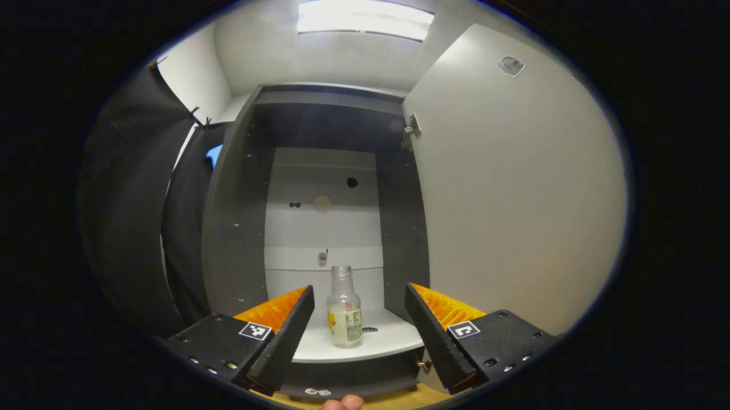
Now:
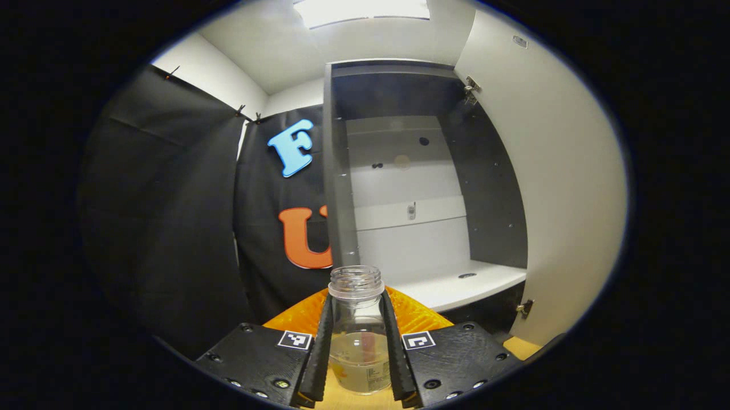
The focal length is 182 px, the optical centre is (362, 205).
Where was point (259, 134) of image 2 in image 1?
[202, 141]
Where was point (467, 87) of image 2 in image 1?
[407, 129]
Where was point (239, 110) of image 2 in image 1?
[192, 112]
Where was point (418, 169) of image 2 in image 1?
[337, 212]
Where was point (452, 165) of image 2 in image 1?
[377, 213]
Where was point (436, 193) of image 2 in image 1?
[353, 241]
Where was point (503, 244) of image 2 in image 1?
hidden
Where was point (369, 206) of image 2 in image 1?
[279, 247]
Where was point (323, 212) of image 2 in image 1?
hidden
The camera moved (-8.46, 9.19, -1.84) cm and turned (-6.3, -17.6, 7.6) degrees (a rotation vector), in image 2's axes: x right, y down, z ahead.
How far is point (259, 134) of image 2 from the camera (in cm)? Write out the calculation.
Match in image 1: (202, 141)
Lens distortion: too large to triangulate
Estimated depth ≈ 85.6 cm
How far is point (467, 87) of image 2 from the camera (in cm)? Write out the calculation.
Match in image 1: (407, 129)
Lens distortion: too large to triangulate
Estimated depth ≈ 29.6 cm
